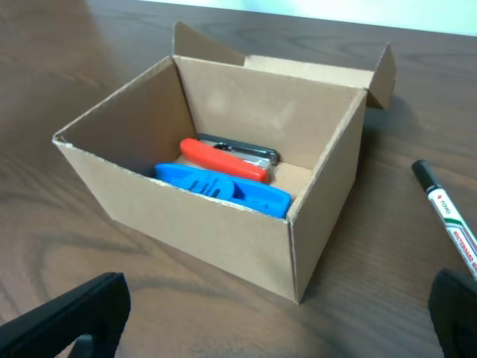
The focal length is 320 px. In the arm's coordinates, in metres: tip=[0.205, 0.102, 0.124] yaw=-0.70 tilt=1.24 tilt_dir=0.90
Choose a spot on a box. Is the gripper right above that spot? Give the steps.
Box: pixel (283, 104)
Spot straight below the gripper: below the picture
Offset right in the picture ≈ 0.000 m
Offset up in the picture ≈ 0.202 m
Picture right, in the arm's axes = (cos(yaw), sin(yaw)) = (cos(-0.70), sin(-0.70)) = (0.765, -0.644)
Picture up, in the arm's axes = (-sin(yaw), cos(yaw)) = (0.644, 0.765)
Move = offset right · picture right + offset up · picture up = 0.000 · (0.765, -0.644) + 0.202 · (0.644, 0.765) = (0.130, 0.155) m
Goal = tip + move = (0.205, 0.102) + (0.130, 0.155) = (0.335, 0.257) m
Distance to move = √(0.130² + 0.155²) = 0.202 m
Lined up (within 0.02 m)? 0.202 ≥ 0.02, so no
